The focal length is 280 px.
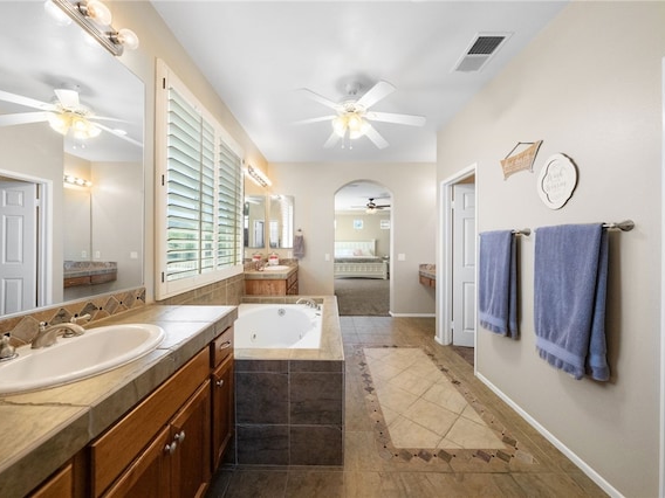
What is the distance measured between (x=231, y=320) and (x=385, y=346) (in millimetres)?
2299

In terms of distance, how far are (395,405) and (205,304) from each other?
174 cm

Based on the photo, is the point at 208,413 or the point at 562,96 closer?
the point at 208,413

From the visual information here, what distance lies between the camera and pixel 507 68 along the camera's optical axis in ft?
7.30

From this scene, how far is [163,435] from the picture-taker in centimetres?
95

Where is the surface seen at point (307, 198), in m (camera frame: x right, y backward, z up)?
(-0.43, -4.57, 0.84)

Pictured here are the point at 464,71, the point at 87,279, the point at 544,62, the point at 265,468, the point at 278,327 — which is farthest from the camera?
the point at 278,327

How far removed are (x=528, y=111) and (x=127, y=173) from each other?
264 cm

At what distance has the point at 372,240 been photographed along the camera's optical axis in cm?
1088

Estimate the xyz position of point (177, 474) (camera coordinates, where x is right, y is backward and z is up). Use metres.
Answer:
(-0.59, -1.03, -0.86)

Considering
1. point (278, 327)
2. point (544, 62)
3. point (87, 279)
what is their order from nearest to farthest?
point (87, 279) → point (544, 62) → point (278, 327)

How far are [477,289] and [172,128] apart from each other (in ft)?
9.28

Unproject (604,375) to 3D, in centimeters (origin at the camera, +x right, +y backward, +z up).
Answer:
(137, -144, -64)

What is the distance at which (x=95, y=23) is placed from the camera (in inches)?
47.5

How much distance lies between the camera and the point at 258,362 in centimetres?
160

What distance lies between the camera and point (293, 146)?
12.8ft

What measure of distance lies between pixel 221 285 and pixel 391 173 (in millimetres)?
3295

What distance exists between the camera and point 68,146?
1136 mm

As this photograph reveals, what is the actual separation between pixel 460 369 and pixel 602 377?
1477 mm

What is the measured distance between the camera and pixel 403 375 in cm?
266

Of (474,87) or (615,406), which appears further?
(474,87)

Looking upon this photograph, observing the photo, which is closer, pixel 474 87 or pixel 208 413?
pixel 208 413

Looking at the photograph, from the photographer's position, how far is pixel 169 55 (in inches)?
71.0
